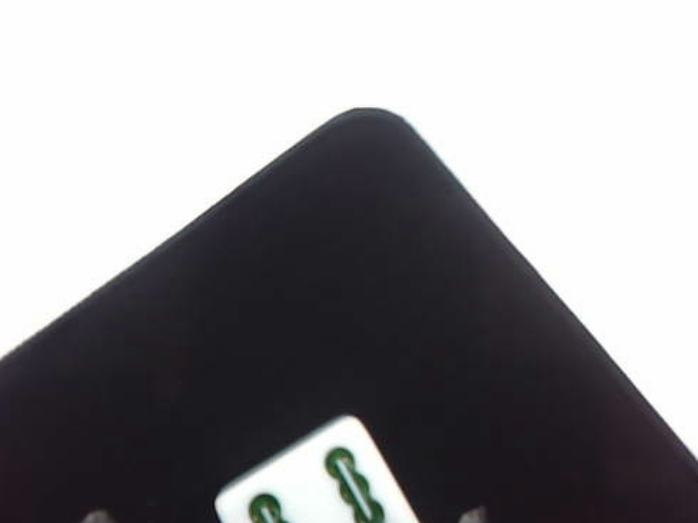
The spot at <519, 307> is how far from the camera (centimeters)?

Somewhere near 16.3 cm.

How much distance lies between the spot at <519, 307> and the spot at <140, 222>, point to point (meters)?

roughly 0.096 m

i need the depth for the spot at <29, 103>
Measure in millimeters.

Approximately 162 mm.

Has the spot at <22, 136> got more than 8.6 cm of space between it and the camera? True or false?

true

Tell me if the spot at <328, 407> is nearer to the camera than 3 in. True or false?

false

